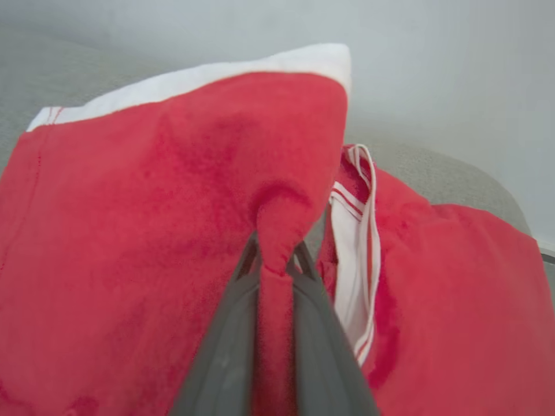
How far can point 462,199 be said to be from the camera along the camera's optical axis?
27.1cm

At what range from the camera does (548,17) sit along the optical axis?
26.0 centimetres

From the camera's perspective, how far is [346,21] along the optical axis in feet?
1.00

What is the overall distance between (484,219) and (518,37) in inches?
7.84

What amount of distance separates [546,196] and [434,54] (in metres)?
0.34

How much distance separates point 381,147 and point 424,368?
8.09 inches

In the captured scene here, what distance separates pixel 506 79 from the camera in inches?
12.51

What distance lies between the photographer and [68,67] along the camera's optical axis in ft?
0.77

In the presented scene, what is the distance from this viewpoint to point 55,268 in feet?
0.43

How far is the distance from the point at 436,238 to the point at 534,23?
9.74 inches

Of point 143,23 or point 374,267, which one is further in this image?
point 143,23

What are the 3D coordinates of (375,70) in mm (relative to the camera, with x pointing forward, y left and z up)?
(343, -116, 163)

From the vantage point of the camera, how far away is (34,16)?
0.36 meters

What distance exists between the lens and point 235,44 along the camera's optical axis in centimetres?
34.9

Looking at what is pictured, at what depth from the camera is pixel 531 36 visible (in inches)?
10.92

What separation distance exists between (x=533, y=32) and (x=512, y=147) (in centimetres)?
16.5

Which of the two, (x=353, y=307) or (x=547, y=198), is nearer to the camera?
(x=353, y=307)

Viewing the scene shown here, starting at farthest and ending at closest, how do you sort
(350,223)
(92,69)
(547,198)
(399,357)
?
(547,198) → (92,69) → (350,223) → (399,357)

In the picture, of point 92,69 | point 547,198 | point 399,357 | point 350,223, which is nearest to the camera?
point 399,357

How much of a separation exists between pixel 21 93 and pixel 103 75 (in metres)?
0.06

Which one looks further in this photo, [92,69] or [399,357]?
[92,69]

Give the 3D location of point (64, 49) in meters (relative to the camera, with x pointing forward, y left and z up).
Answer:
(0.246, 0.179, 0.133)

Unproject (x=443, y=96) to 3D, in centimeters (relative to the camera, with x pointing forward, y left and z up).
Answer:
(35.1, -20.5, 13.7)
